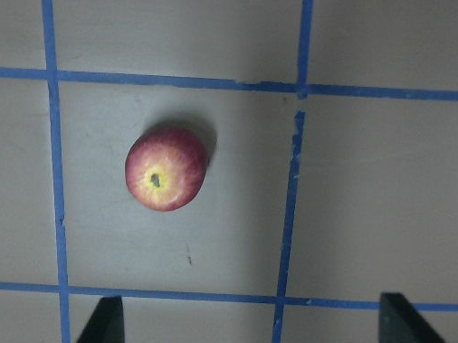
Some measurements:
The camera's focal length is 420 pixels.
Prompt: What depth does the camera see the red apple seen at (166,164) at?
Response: 362mm

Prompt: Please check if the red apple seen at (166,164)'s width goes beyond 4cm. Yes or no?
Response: Yes

